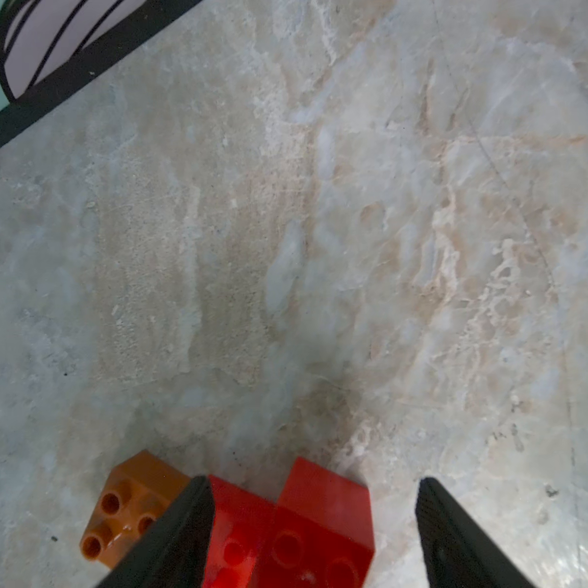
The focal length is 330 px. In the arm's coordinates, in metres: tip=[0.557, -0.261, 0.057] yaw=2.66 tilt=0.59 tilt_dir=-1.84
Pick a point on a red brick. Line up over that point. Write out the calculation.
Red brick: at (306, 539)
Going straight down, the gripper lands at: (328, 440)
Offset right in the picture ~ -0.004 m
Offset up in the picture ~ -0.017 m
Picture right, in the arm's axes = (cos(yaw), sin(yaw)) = (cos(2.66), sin(2.66)) = (-0.886, 0.463)
Picture up, in the arm's axes = (-sin(yaw), cos(yaw)) = (-0.463, -0.886)
Move = offset right * picture right + offset up * picture up = -0.004 * (-0.886, 0.463) + (-0.017) * (-0.463, -0.886) = (0.011, 0.013) m
New position = tip + move = (0.557, -0.261) + (0.011, 0.013) = (0.568, -0.248) m
Distance to move = sqrt(0.011**2 + 0.013**2) = 0.017 m
Lined up before moving (within 0.02 m)? 0.017 < 0.02, so yes
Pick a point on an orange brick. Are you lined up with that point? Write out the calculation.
Orange brick: at (124, 508)
Going straight down, the gripper lands at: (328, 440)
Offset right in the picture ~ -0.077 m
Offset up in the picture ~ -0.020 m
Picture right, in the arm's axes = (cos(yaw), sin(yaw)) = (cos(2.66), sin(2.66)) = (-0.886, 0.463)
Picture up, in the arm's axes = (-sin(yaw), cos(yaw)) = (-0.463, -0.886)
Move = offset right * picture right + offset up * picture up = -0.077 * (-0.886, 0.463) + (-0.020) * (-0.463, -0.886) = (0.077, -0.018) m
New position = tip + move = (0.557, -0.261) + (0.077, -0.018) = (0.634, -0.279) m
Distance to move = sqrt(0.077**2 + (-0.018)**2) = 0.079 m
Lined up (within 0.02 m)? 0.079 >= 0.02, so no
